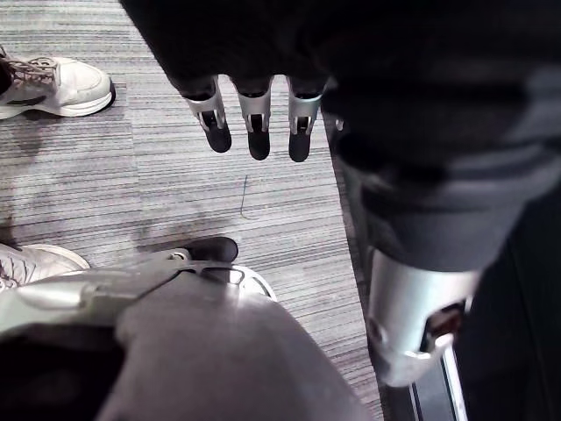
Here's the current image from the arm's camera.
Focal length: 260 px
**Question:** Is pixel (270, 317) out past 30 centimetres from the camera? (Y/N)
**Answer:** N

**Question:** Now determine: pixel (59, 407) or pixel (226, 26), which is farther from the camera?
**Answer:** Pixel (59, 407)

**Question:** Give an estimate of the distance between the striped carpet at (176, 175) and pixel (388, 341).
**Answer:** About 58 centimetres

